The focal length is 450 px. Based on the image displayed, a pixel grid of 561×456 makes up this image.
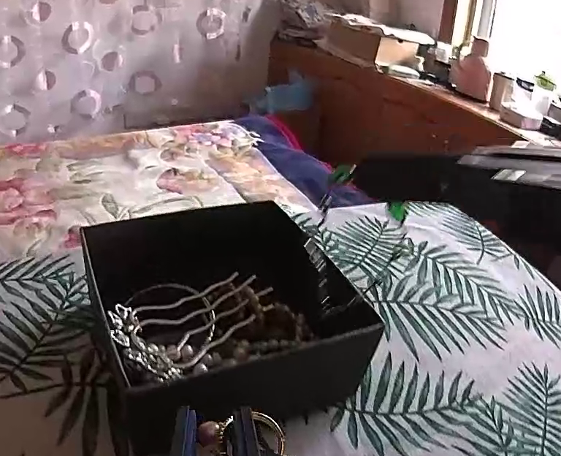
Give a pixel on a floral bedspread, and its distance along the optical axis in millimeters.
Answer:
[12, 199], 933 millimeters

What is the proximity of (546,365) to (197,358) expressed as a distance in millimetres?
262

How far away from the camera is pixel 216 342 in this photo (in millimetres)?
231

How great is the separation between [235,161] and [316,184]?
0.790 feet

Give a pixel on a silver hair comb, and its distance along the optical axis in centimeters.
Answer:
(176, 313), 24.5 centimeters

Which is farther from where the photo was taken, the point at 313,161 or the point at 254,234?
the point at 313,161

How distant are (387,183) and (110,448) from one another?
0.17 metres

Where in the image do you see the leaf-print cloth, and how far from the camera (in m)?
(472,419), 0.238 m

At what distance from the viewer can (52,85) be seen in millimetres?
1745

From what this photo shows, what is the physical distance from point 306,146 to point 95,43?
1047 mm

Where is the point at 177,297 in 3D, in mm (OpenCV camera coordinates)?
(-60, 40, 256)

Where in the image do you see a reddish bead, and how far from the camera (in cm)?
[212,435], 17.3 cm

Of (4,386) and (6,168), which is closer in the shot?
(4,386)

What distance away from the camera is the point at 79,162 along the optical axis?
115.1 cm

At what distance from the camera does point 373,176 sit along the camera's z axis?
14.8cm

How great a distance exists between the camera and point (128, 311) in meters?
0.23

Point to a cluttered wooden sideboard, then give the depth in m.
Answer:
[421, 97], 1.534 m

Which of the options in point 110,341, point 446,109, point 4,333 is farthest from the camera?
point 446,109

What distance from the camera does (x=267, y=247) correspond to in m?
0.30

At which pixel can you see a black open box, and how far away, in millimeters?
[351, 335], 201 millimeters

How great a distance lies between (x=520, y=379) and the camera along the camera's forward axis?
0.28 meters

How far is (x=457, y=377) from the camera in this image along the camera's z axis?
0.873 feet

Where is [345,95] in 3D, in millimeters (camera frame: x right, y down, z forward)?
(283, -569, 1854)
